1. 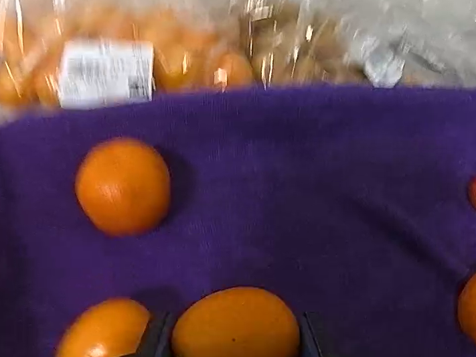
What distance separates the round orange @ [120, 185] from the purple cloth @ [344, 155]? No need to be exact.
roughly 128 mm
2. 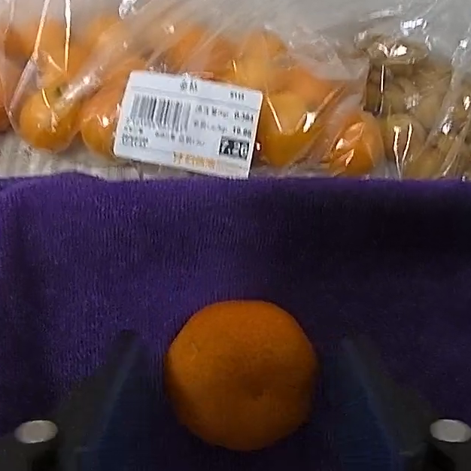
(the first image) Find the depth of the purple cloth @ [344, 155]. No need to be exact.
I'd say 226 mm.
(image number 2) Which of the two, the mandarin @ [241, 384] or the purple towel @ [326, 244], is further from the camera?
The purple towel, it's more distant.
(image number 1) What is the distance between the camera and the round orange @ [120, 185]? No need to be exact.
The camera is 164 mm from the round orange @ [120, 185].
